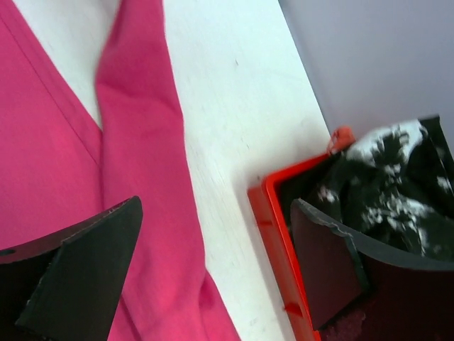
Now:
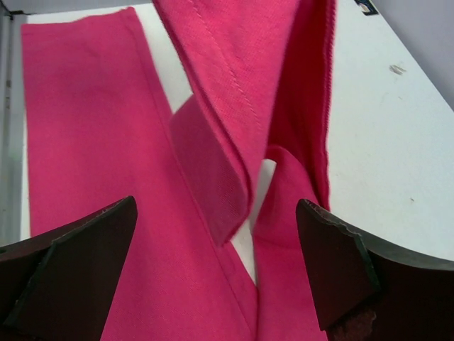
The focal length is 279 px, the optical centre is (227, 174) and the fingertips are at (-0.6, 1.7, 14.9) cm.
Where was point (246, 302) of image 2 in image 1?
[90, 140]
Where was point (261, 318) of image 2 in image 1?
[105, 151]
